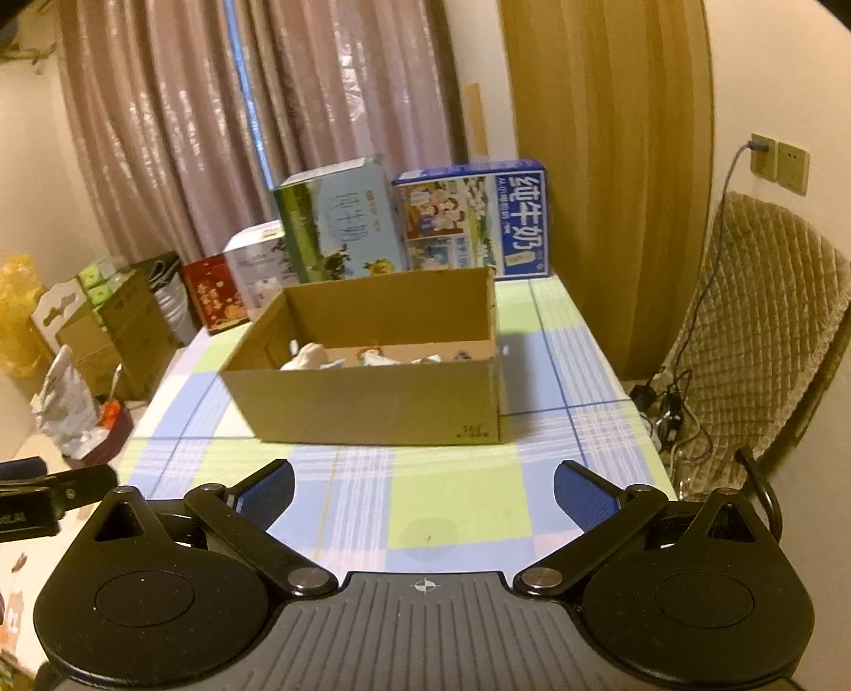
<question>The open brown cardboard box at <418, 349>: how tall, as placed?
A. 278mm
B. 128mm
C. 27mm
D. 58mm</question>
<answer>B. 128mm</answer>
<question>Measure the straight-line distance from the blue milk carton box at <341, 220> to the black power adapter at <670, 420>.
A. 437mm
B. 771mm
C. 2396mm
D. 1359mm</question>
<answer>B. 771mm</answer>
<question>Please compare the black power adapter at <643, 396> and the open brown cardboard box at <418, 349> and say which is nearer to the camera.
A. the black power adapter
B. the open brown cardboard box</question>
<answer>B. the open brown cardboard box</answer>
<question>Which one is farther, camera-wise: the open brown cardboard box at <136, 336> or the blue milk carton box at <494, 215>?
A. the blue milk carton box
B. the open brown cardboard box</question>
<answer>B. the open brown cardboard box</answer>
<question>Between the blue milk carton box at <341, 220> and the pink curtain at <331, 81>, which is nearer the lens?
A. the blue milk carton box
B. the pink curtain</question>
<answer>A. the blue milk carton box</answer>
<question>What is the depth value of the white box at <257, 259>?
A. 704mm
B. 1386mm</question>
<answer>A. 704mm</answer>
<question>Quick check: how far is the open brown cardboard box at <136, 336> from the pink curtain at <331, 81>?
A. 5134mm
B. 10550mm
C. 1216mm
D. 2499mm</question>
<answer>C. 1216mm</answer>
